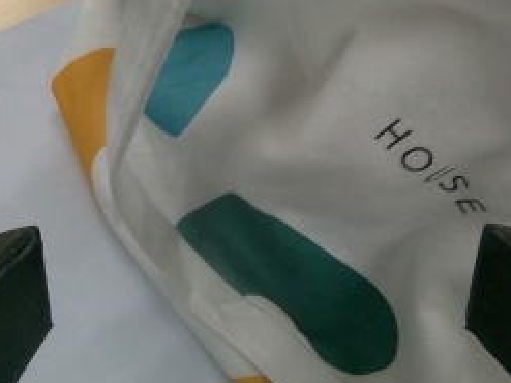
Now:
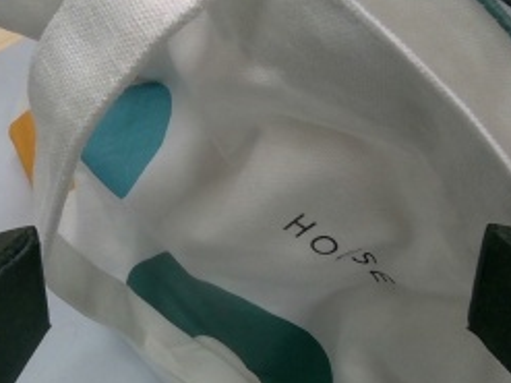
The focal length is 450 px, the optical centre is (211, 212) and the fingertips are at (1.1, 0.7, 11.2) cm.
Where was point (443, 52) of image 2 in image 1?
out of view
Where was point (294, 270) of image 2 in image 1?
[376, 195]
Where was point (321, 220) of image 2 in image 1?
[419, 126]
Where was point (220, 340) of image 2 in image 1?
[270, 299]
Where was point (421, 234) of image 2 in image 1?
out of view
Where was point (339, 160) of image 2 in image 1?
[451, 48]
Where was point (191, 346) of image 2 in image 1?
[239, 305]
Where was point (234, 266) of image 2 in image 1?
[308, 191]
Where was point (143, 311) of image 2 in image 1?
[192, 262]
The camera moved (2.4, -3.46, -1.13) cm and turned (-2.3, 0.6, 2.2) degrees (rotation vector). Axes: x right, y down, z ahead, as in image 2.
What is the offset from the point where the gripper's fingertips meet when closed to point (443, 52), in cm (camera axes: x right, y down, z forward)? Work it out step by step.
Same point in image 1: out of view, so can't triangulate
Depth ≈ 9.0 cm
Right of the camera = (x - centre x) * depth / focal length = (443 - 211) * 9.0 / 450 = 4.6 cm
Down from the camera = (y - centre y) * depth / focal length = (52 - 212) * 9.0 / 450 = -3.2 cm
Offset = (right, down, depth) - fingertips = (4.6, -3.2, 9.0) - (1.1, 0.7, 11.2) = (3.5, -3.9, -2.2) cm
Between the fingers? no
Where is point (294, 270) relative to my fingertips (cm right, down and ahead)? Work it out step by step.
Same point in image 1: (376, 195)
Lens distortion: small
Without the rotation = (376, 195) rotated by (2.3, -0.6, -2.2) degrees = (370, 171)
Parallax in y = 171 - 270 = -99 px
Pixels from centre = 171 - 212 = -41 px
Depth = (focal length * move down - pixels from centre * move ahead) / parallax = (450 * (-3.46) - (-41) * (-1.13)) / (-99) = (-1557 - 46.33) / (-99) = -1603.33 / (-99) = 16.2 cm
Right of the camera = (x - centre x) * depth / focal length = (294 - 211) * 16.2 / 450 = 3.0 cm
Down from the camera = (y - centre y) * depth / focal length = (270 - 212) * 16.2 / 450 = 2.1 cm
Offset = (right, down, depth) - fingertips = (3.0, 2.1, 16.2) - (1.1, 0.7, 11.2) = (1.9, 1.4, 5.0) cm
Between the fingers? no
